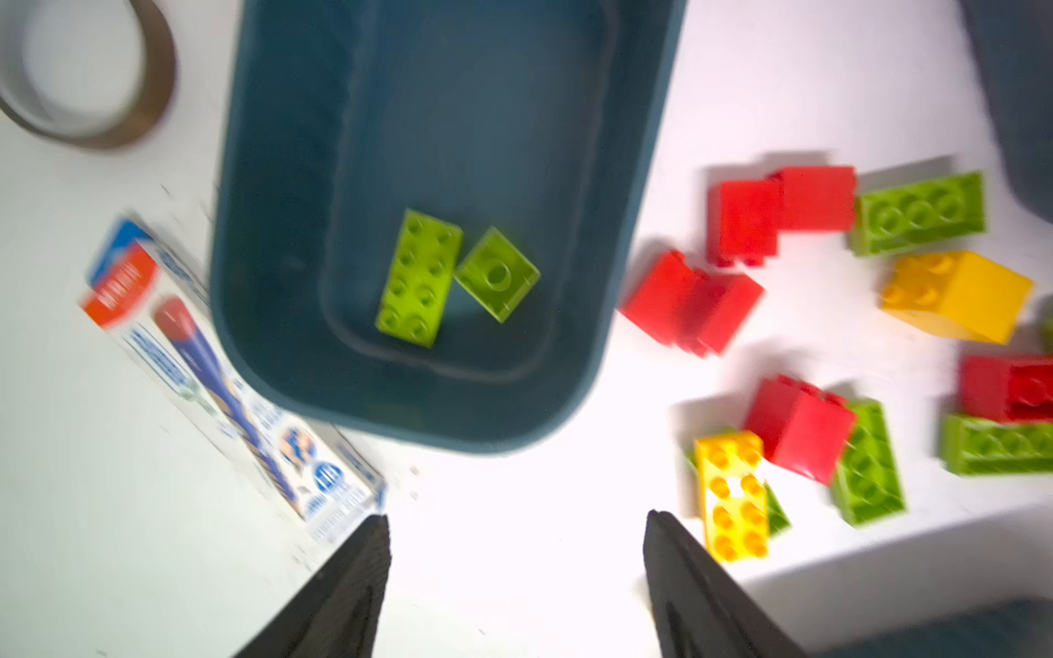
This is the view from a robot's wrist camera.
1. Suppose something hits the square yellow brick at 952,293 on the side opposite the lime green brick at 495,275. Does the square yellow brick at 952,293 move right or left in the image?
left
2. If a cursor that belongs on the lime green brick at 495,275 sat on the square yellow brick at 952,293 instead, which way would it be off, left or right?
right
